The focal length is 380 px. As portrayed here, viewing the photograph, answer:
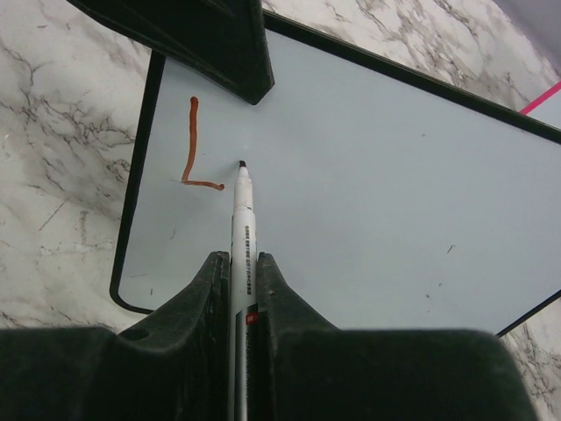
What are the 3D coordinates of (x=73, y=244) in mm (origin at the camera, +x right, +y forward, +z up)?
(-155, 274, -25)

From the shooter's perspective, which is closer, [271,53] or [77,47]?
[271,53]

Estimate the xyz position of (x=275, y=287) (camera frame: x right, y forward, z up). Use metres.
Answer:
(-0.002, 0.104, -0.021)

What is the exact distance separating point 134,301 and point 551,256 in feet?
0.91

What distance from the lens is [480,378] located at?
3.1 cm

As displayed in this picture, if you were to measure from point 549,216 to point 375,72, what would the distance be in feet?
0.48

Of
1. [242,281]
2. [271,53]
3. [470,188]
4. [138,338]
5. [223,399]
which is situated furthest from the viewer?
[470,188]

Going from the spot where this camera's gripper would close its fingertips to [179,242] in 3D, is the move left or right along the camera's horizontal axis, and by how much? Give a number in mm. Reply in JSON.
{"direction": "left", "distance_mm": 47}

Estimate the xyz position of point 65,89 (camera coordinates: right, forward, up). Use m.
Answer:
(-0.174, 0.295, 0.098)

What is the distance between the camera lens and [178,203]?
20.5cm

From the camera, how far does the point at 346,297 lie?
26.7cm

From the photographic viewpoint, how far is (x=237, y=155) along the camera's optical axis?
18.8cm

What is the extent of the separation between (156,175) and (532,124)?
0.605 ft

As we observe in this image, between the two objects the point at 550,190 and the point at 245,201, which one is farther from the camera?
the point at 550,190

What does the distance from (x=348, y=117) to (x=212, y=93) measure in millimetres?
63

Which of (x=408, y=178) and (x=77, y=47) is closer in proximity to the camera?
(x=408, y=178)

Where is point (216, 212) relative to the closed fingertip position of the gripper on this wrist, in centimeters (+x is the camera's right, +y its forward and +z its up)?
(-2.2, 6.2, 1.9)

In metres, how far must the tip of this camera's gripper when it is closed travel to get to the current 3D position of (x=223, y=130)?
0.07

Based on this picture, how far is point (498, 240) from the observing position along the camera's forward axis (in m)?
0.24

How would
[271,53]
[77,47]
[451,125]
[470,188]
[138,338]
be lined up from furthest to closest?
[77,47], [470,188], [451,125], [271,53], [138,338]

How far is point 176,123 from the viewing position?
17.4cm

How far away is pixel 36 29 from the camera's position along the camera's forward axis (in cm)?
29.6

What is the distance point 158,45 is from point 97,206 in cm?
19.0

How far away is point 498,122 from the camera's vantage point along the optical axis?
0.18 metres

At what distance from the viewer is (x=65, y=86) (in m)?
0.30

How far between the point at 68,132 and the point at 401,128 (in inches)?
9.83

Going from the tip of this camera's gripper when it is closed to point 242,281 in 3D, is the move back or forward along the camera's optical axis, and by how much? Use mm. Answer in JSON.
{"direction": "back", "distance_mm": 18}
